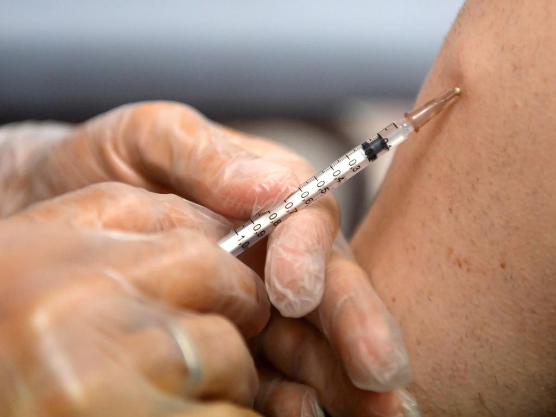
- Along the viewing direction, how far away is the syringe @ <335, 174> (cm)?
- 23.0 cm
- Along the viewing direction, how far away is the spot at <334, 272> (cm)?
- 22.4 cm
- Along the viewing direction, how far away is the spot at <497, 265> (cm)?
- 20.9 cm
- Along the viewing direction, how far away is the spot at <383, 141> (cm)?
- 23.4 cm
- Along the viewing direction, how far away is the spot at <545, 299> (cm)?
- 20.6 cm
- Roughly how far is the syringe @ <335, 174> from the spot at <383, 141> in the actual scene (cm)?
- 1.8 cm
- Please compute the straight-line distance between the spot at <545, 299> and the spot at <334, 272>. Answer in cm.
- 5.9 cm
